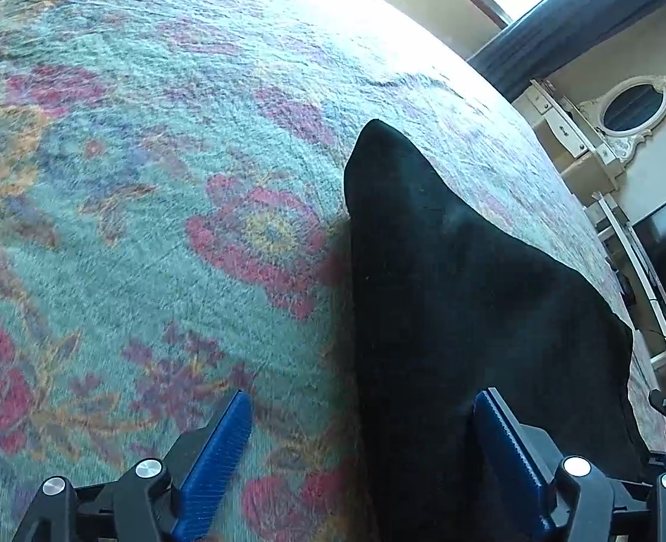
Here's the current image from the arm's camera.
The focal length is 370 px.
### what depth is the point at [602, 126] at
I'd estimate 180.3 cm.

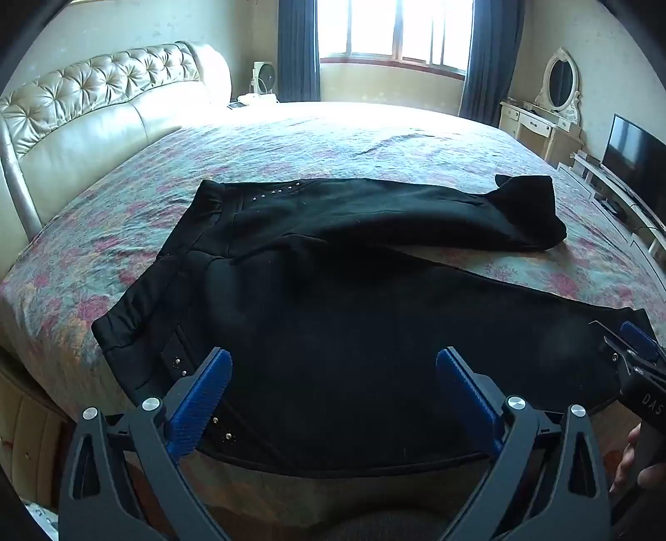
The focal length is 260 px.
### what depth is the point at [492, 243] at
I'd estimate 28.3 cm.

